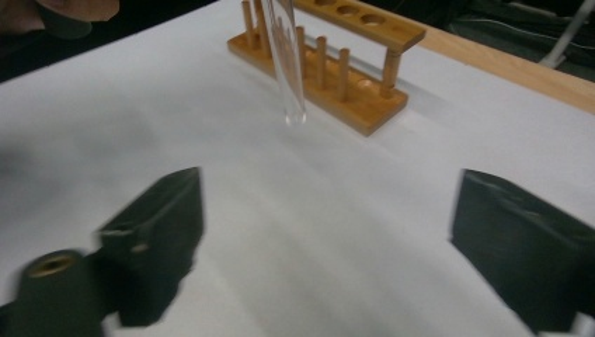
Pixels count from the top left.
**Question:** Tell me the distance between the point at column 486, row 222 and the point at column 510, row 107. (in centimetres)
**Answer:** I'd say 31.2cm.

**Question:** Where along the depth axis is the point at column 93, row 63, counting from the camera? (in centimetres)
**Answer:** I'd estimate 41.5cm.

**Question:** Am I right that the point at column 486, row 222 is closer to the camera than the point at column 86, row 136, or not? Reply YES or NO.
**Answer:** YES

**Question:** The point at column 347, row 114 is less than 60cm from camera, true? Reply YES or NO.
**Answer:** YES

